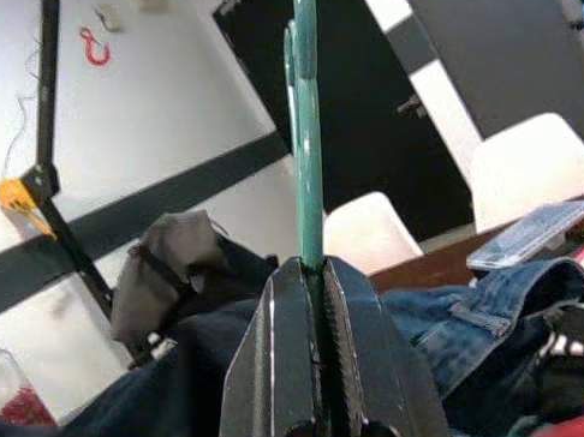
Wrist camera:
Say the depth of point (x=323, y=271). Give it in mm. Just the number. 101
Say the depth of point (x=218, y=280). Give it in mm. Just the number. 1042
Say the depth of point (x=202, y=300). Give it in mm. Just the number. 1037
Say the depth of point (x=355, y=411). Give it in mm. Just the number. 69
Say the depth of point (x=347, y=327). Give it in mm. Just the number. 81
Say the depth of point (x=346, y=408). Give it in mm. Just the number. 72
Work out how far point (x=411, y=364) is from the camera's viewpoint. Give it in mm. Just the number. 77
